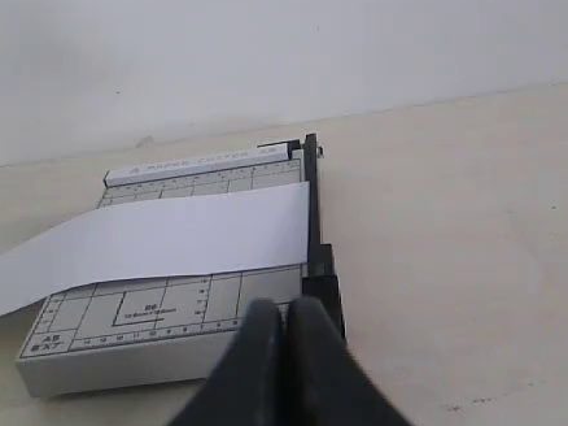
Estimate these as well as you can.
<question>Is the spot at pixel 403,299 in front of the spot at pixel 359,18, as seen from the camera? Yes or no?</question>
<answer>Yes</answer>
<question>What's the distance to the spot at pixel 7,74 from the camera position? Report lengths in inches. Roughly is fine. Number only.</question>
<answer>27</answer>
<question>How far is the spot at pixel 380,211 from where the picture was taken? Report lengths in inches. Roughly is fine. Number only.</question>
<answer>21</answer>
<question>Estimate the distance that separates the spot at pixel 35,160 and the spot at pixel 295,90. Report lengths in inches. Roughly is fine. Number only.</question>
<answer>12</answer>
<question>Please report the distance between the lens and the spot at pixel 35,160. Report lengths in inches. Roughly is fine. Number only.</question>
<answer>29</answer>
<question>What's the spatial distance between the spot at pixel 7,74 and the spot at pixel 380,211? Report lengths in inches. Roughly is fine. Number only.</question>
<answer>17</answer>
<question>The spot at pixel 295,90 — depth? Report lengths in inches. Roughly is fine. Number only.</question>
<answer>27</answer>
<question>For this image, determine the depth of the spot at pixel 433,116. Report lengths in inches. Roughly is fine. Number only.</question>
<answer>26</answer>
